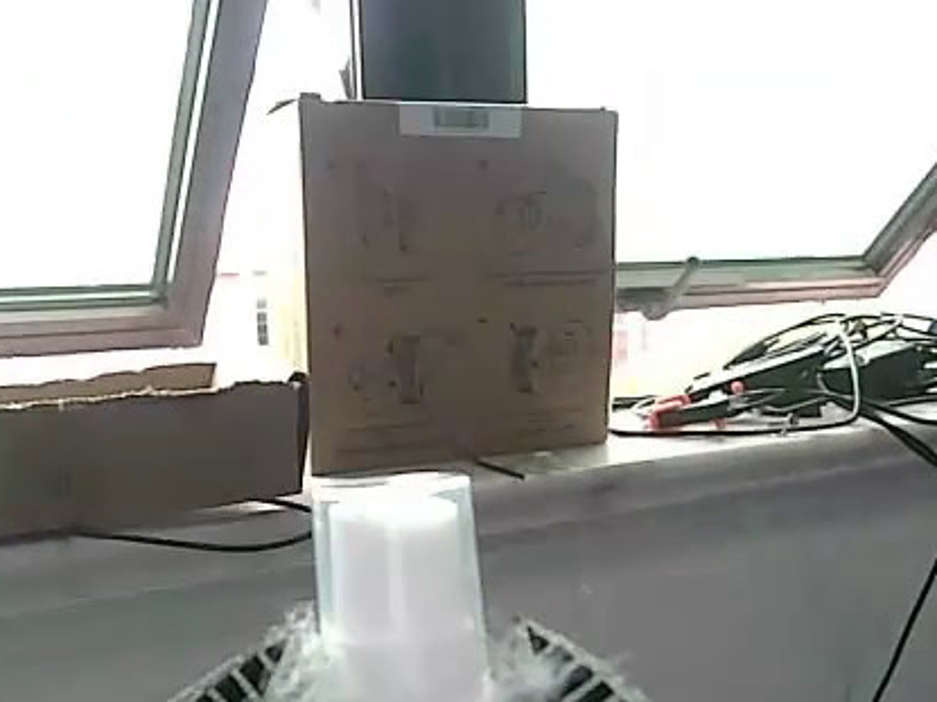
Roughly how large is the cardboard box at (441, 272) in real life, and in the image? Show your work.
Actual span ≈ 17.8 cm
Opposite edges: (439, 458), (444, 106)
Span in the image = √((444 − 439)² + (458 − 106)²) = 352 px
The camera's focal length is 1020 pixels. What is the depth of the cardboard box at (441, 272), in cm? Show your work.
Depth = focal length × actual span ÷ span in the image = 1020 × 17.8 ÷ 352 = 51.6 cm
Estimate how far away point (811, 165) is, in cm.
115.7
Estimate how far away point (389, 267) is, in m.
0.515
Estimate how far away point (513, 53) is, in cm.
63.9
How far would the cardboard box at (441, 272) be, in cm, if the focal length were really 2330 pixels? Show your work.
Depth = focal length × actual span ÷ span in the image = 2330 × 17.8 ÷ 352 = 117.8 cm
